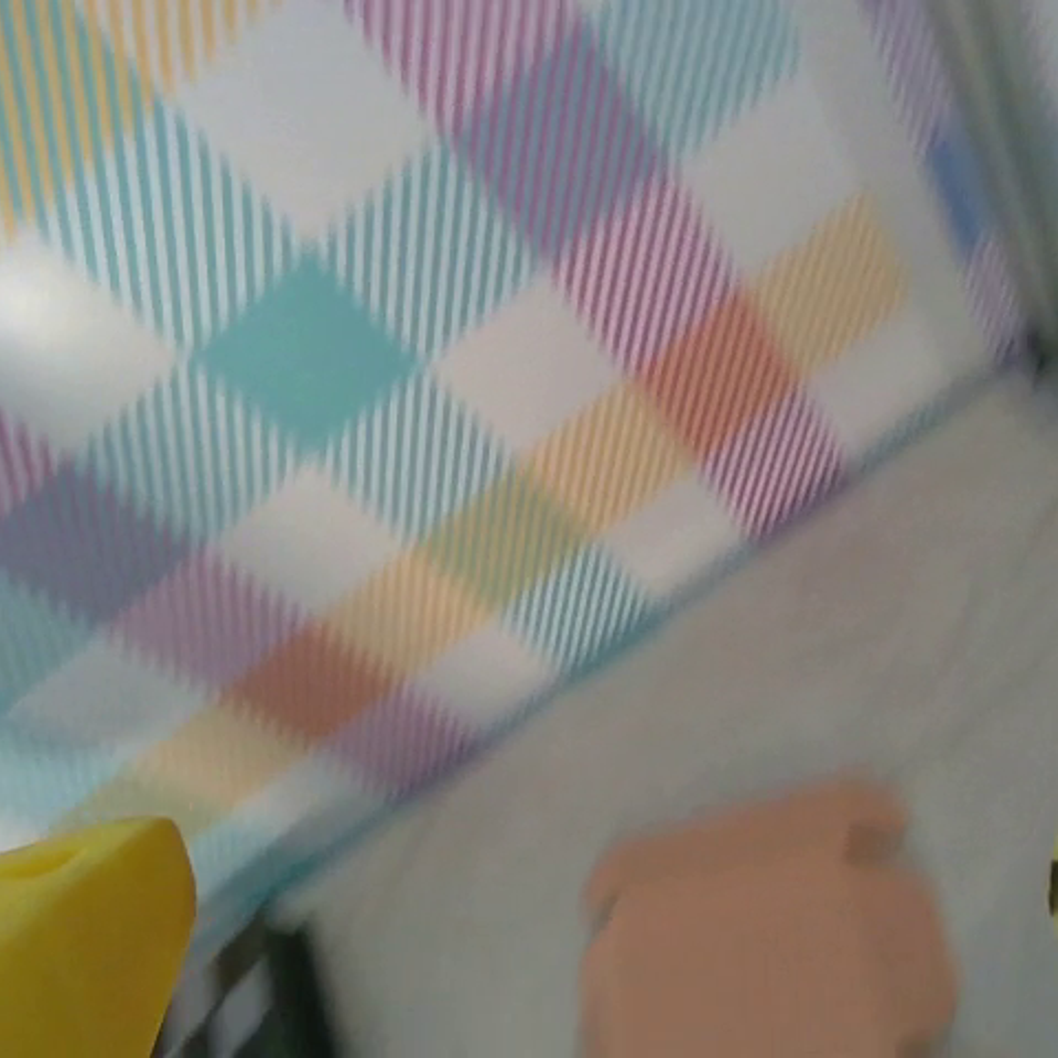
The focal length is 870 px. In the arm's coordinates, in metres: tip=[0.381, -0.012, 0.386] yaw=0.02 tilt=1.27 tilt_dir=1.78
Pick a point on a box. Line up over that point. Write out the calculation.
Box: at (768, 937)
Where the gripper would land: below the image
Offset right in the image ≈ -0.131 m
Offset up in the image ≈ 0.120 m
Image right, in the arm's axes = (cos(yaw), sin(yaw)) = (cos(0.02), sin(0.02)) = (1.000, 0.020)
Image up, in the arm's axes = (-sin(yaw), cos(yaw)) = (-0.020, 1.000)
Move = offset right * image right + offset up * image up = -0.131 * (1.000, 0.020) + 0.120 * (-0.020, 1.000) = (-0.133, 0.117) m
Target = tip + move = (0.381, -0.012) + (-0.133, 0.117) = (0.248, 0.105) m
Distance to move = sqrt((-0.133)^2 + 0.117^2) = 0.177 m
Lined up already (within 0.02 m)? 0.177 >= 0.02, so no
